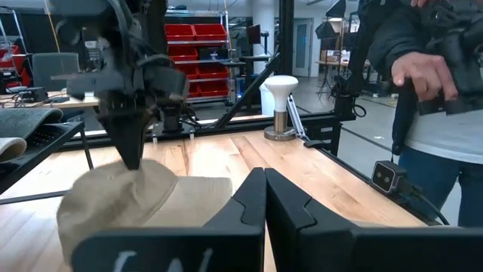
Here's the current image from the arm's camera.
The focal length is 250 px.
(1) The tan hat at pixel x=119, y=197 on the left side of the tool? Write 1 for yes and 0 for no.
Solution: 1
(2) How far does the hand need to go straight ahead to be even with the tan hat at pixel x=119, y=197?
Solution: 0.137 meters
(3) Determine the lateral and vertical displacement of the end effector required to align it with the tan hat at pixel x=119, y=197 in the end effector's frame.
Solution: 0.150 meters to the left, 0.101 meters down
